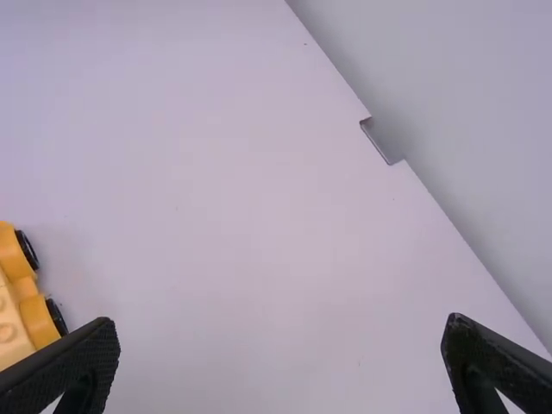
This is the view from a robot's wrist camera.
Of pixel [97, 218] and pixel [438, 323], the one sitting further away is pixel [438, 323].
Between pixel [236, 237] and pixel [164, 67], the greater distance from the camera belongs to pixel [164, 67].
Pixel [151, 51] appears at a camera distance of 33.0 centimeters.
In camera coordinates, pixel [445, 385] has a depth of 29.8 centimeters.
